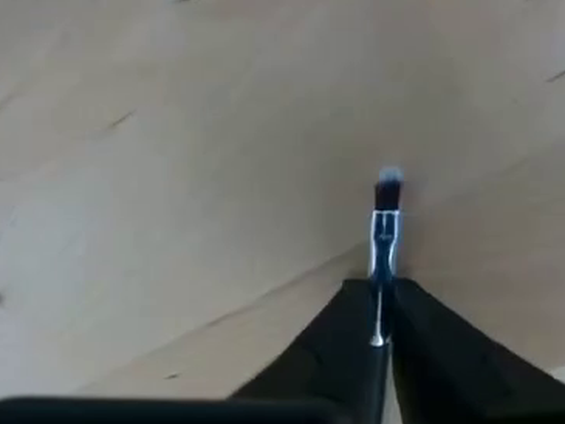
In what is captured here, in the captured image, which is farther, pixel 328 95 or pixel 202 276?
pixel 202 276

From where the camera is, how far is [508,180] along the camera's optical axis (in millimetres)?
80

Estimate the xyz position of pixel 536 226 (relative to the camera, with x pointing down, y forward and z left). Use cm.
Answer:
(0.3, 8.2, -4.4)

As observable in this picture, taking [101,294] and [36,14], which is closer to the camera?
[36,14]

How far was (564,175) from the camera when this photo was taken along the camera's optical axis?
3.04 inches

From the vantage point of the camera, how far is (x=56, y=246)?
0.113 m

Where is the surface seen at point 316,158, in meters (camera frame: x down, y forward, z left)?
(-0.009, 0.089, -0.006)

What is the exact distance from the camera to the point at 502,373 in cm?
6.2

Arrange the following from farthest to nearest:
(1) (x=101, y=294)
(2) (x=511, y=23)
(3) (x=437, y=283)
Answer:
(1) (x=101, y=294)
(3) (x=437, y=283)
(2) (x=511, y=23)

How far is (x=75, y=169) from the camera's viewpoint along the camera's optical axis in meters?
0.103

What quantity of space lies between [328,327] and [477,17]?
5.2 cm

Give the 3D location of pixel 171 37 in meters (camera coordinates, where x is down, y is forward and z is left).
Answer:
(-0.029, 0.086, 0.018)

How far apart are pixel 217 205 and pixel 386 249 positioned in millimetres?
33

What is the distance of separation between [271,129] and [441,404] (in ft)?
0.172

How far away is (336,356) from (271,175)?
3.7 cm

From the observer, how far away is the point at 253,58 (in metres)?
0.084

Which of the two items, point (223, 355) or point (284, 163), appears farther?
point (223, 355)

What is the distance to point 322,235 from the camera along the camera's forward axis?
95 millimetres

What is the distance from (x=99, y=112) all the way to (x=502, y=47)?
0.071 metres

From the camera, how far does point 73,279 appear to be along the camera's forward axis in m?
0.115

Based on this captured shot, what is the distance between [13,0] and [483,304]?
0.099 metres

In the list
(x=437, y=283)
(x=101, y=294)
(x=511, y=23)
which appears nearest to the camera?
(x=511, y=23)

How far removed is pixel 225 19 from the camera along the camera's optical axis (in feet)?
0.270
